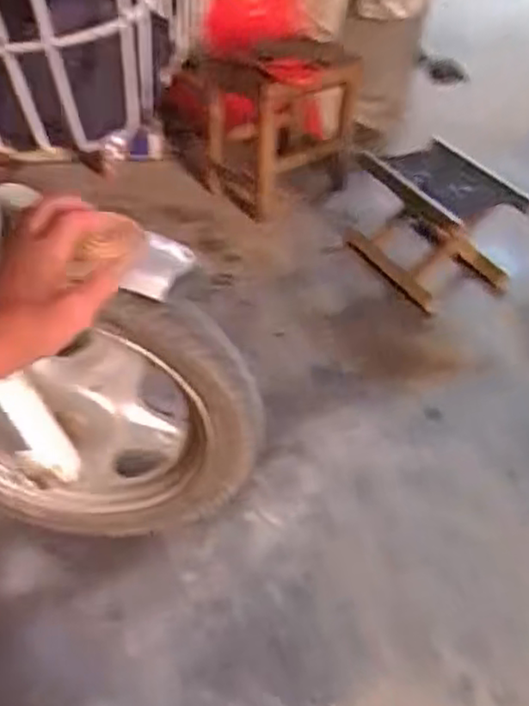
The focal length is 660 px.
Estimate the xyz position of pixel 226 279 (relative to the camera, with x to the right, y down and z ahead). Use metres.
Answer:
(-0.077, -0.149, 1.361)

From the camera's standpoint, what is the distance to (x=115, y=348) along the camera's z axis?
0.662 meters

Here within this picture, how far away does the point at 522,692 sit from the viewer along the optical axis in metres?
0.749

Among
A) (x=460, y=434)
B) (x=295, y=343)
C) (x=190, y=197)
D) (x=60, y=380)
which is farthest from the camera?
(x=190, y=197)

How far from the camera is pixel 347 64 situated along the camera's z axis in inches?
53.36

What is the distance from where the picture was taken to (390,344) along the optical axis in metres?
1.163

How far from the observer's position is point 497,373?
1.120 m

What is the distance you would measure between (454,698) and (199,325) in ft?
1.674

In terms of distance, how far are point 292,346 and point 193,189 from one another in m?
0.532

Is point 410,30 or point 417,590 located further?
point 410,30

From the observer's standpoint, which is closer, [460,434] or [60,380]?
[60,380]

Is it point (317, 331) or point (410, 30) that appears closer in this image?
point (317, 331)

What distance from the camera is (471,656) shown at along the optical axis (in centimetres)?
78.2

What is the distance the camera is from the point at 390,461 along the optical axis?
3.268ft

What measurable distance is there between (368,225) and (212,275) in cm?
34.9

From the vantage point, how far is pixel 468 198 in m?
1.282

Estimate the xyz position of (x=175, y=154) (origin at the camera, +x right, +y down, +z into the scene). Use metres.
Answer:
(-0.223, -0.494, 1.680)

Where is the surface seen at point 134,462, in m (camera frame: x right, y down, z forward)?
(-0.157, 0.132, 0.804)

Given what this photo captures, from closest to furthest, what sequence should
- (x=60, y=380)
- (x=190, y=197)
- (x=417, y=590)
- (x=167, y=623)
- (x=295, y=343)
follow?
(x=60, y=380) → (x=167, y=623) → (x=417, y=590) → (x=295, y=343) → (x=190, y=197)

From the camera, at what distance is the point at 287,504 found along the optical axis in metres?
0.909

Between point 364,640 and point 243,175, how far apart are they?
101.7 centimetres

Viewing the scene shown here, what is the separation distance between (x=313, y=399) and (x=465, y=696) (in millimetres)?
496

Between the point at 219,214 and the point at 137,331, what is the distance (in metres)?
0.855
